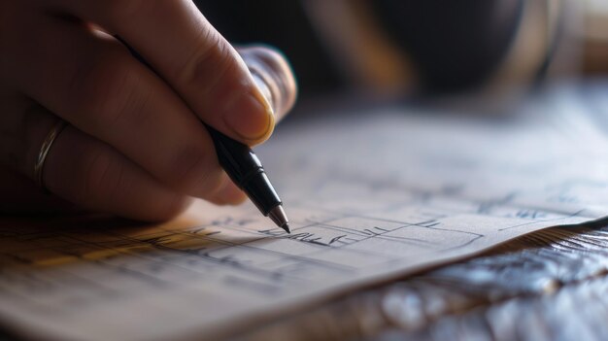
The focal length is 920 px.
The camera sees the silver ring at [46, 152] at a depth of 26.8 cm.
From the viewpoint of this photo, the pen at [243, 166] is 25.7 cm away.
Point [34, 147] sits 27.0 cm from the camera.
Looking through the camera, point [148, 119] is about 25.6 cm away.
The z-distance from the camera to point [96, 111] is 25.3 cm.
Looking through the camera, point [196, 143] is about 26.1 cm away.
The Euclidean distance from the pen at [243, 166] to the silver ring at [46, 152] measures 6.0 cm.
